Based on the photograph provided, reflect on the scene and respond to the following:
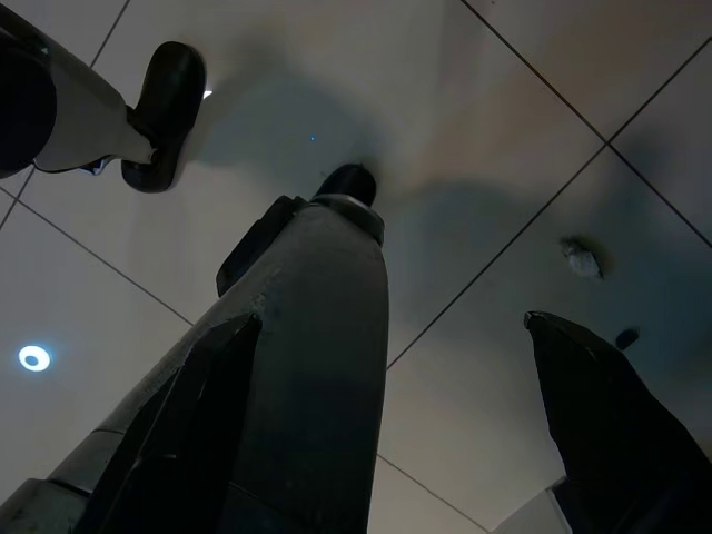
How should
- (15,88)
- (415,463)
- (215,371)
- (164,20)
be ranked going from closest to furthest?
1. (215,371)
2. (15,88)
3. (164,20)
4. (415,463)

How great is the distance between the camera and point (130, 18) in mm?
531

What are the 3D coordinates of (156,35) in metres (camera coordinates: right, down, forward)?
(-0.246, -0.274, 0.537)

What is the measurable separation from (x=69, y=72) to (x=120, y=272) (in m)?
0.374

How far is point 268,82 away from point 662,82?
1.556ft

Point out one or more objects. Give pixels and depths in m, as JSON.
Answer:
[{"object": "small pale scrap", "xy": [581, 255], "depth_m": 0.584}]

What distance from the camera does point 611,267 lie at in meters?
0.603

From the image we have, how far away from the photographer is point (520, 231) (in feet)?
1.952

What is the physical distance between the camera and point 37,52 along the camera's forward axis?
0.276 meters

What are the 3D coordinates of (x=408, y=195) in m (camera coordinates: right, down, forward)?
(0.063, -0.087, 0.583)

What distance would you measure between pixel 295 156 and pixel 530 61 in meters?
0.305

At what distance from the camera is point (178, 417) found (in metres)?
0.074

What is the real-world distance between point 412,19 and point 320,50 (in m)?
0.113

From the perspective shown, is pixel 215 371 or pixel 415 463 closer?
pixel 215 371

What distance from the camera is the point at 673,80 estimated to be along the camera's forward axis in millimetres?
534

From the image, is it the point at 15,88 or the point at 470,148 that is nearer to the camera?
the point at 15,88

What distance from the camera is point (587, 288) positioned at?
61.2cm

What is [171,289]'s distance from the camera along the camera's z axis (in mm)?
644
